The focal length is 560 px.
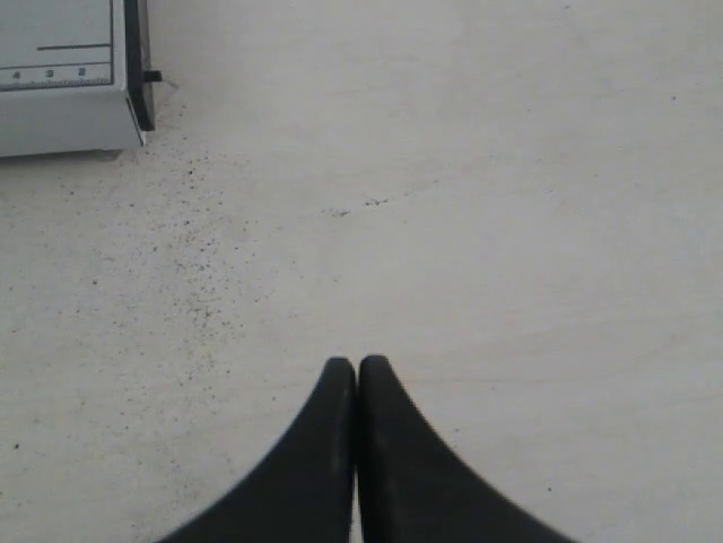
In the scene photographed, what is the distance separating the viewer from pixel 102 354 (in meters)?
0.19

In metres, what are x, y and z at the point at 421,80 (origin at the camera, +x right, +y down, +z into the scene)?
(0.029, -0.077, 0.258)

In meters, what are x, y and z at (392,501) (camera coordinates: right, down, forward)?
(0.004, 0.030, 0.067)

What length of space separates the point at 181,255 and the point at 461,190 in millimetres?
115

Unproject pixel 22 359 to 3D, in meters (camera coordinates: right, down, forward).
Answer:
(-0.109, 0.036, 0.182)

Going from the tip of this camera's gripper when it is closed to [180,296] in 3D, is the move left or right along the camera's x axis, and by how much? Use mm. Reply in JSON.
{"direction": "left", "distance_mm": 63}

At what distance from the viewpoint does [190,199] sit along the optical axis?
0.711ft

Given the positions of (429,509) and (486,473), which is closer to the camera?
(429,509)

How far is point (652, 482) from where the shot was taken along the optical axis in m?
0.19

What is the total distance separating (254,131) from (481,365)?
0.13 m

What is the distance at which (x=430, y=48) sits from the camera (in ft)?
0.88

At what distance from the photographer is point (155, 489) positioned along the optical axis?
0.557 feet

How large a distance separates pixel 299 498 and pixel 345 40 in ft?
0.77

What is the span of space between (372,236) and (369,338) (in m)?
0.04

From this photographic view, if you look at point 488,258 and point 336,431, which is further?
point 488,258

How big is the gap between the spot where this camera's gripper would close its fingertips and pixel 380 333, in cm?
8.1

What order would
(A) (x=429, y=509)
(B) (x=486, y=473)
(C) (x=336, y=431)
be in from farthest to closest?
(B) (x=486, y=473) > (C) (x=336, y=431) > (A) (x=429, y=509)

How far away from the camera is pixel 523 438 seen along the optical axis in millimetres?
190

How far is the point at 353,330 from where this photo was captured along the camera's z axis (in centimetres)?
20.0

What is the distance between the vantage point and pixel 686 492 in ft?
0.62

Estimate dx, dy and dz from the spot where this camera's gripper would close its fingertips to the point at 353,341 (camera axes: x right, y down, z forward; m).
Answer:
(-0.002, 0.001, 0.078)

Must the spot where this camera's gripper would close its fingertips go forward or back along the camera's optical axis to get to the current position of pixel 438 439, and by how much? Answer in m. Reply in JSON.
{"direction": "back", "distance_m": 0.036}

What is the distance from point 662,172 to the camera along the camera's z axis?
0.822ft

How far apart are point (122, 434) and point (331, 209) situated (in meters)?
0.11

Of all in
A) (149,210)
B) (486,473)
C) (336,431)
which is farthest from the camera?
(149,210)

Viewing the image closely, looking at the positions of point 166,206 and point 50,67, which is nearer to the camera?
point 50,67
